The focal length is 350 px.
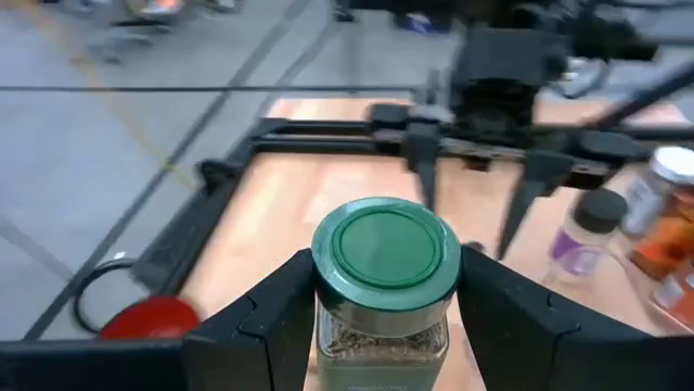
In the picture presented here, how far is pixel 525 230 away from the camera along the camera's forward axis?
448mm

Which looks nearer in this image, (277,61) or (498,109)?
(498,109)

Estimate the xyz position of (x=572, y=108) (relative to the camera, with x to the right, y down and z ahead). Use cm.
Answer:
(37.8, -15.5, 59.3)

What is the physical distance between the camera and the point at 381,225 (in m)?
0.10

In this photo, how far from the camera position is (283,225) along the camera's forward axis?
0.50 metres

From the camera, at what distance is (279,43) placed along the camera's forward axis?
9.991 feet

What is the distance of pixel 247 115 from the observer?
2.31 meters

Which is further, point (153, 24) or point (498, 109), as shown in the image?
point (153, 24)

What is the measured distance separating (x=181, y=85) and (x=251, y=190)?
2588 mm

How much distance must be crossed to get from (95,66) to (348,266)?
397.3 centimetres

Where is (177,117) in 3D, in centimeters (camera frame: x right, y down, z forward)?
(-118.0, -55.5, 238.7)

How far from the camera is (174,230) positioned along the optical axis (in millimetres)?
519

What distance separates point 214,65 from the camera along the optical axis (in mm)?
2889

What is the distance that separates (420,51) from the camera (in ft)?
8.72

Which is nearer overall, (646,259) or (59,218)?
(646,259)

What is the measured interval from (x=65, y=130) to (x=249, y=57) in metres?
1.44

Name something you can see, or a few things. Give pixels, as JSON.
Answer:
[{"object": "green-lidded glass spice jar", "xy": [382, 285]}]

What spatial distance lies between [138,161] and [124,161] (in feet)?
0.32
